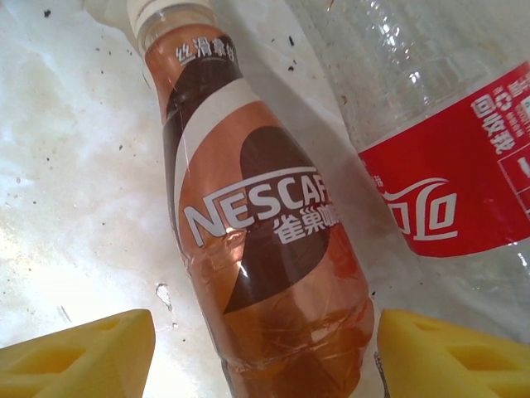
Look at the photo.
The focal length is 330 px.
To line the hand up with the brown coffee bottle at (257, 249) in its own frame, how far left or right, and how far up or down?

Left 0.3 cm and up 2.2 cm.

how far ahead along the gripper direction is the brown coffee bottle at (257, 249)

0.6 cm.

